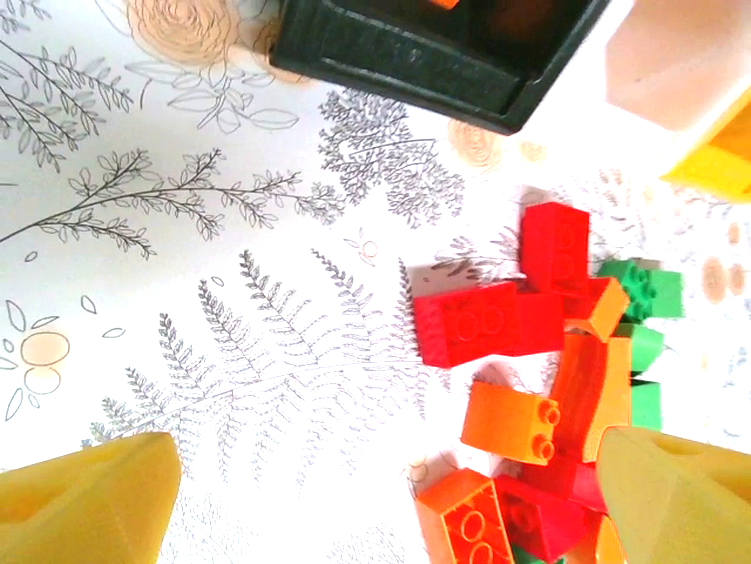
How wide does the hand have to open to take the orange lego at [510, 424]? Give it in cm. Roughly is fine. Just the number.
4
